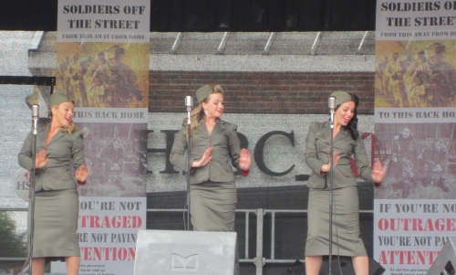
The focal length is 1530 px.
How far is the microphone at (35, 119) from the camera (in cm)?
996.9
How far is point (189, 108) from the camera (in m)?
10.051
